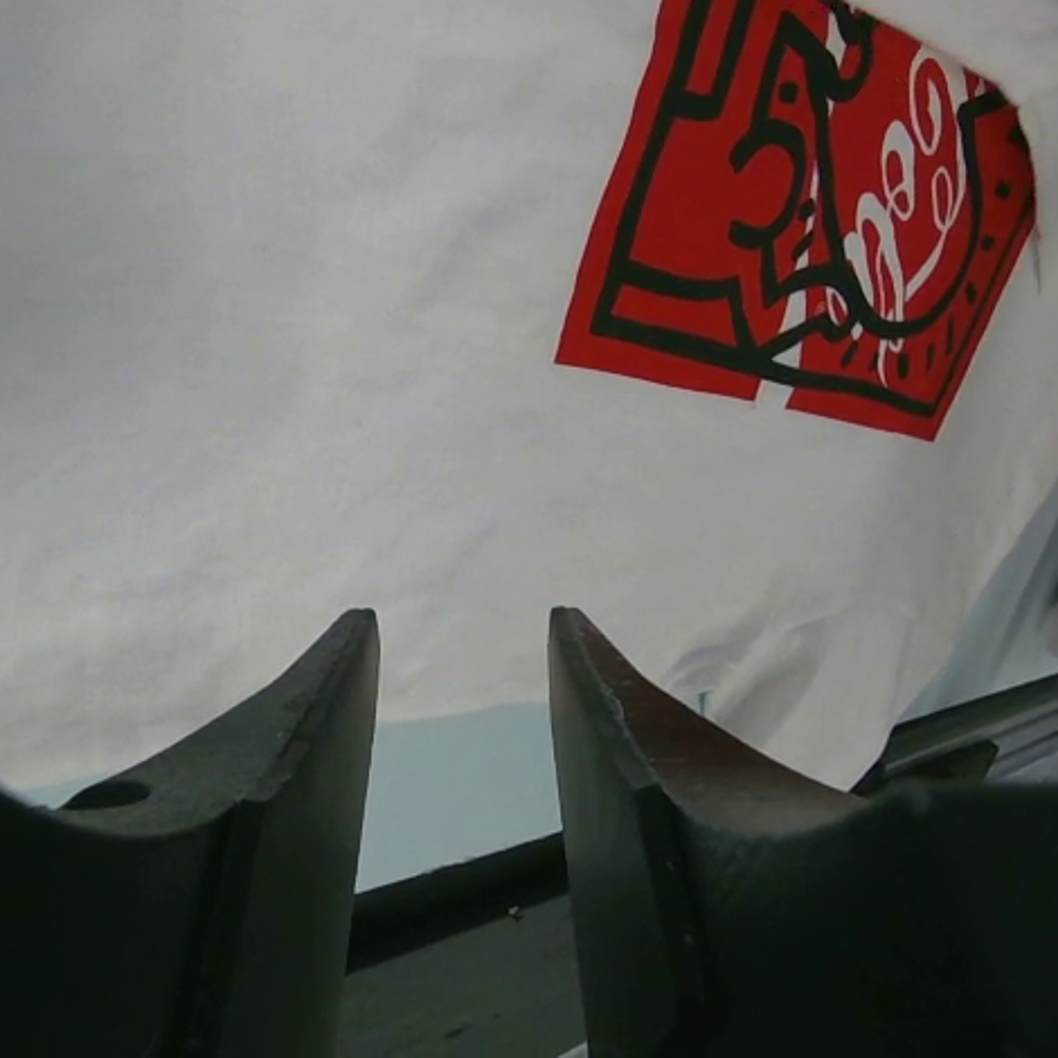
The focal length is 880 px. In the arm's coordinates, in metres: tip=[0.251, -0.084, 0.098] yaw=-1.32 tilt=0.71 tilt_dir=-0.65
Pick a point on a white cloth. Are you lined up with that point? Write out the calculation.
White cloth: pixel (158, 291)
Going straight down, the gripper lands at: (255, 459)
Gap right in the image: about -0.018 m
Gap up in the image: about 0.044 m
Image right, in the arm's axes = (cos(yaw), sin(yaw)) = (cos(-1.32), sin(-1.32)) = (0.248, -0.969)
Image up, in the arm's axes = (-sin(yaw), cos(yaw)) = (0.969, 0.248)
Move = gap right * image right + gap up * image up = -0.018 * (0.248, -0.969) + 0.044 * (0.969, 0.248) = (0.038, 0.028) m
Target = tip + move = (0.251, -0.084) + (0.038, 0.028) = (0.289, -0.056) m
Length of the move = sqrt(0.038^2 + 0.028^2) = 0.047 m
Lined up (within 0.02 m)? 0.047 >= 0.02, so no
